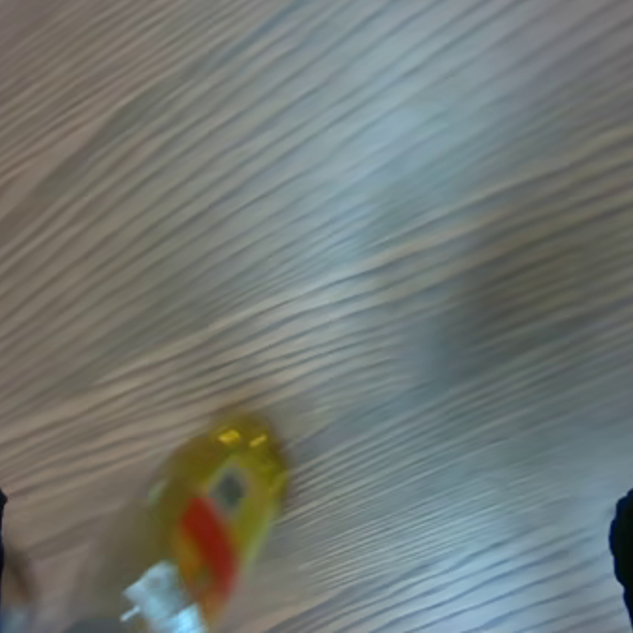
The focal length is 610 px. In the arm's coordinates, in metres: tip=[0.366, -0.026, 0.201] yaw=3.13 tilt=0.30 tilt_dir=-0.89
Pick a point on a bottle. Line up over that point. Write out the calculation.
Bottle: at (185, 540)
Spot straight below the gripper: (408, 282)
Gap right in the picture ≈ -0.076 m
Gap up in the picture ≈ -0.087 m
Picture right, in the arm's axes = (cos(yaw), sin(yaw)) = (cos(3.13), sin(3.13)) = (-1.000, 0.012)
Picture up, in the arm's axes = (-sin(yaw), cos(yaw)) = (-0.012, -1.000)
Move = gap right * picture right + gap up * picture up = -0.076 * (-1.000, 0.012) + (-0.087) * (-0.012, -1.000) = (0.077, 0.086) m
Goal = tip + move = (0.366, -0.026) + (0.077, 0.086) = (0.443, 0.060) m
Distance to move = sqrt(0.077^2 + 0.086^2) = 0.115 m
Lined up before moving (within 0.02 m)? 0.115 >= 0.02, so no
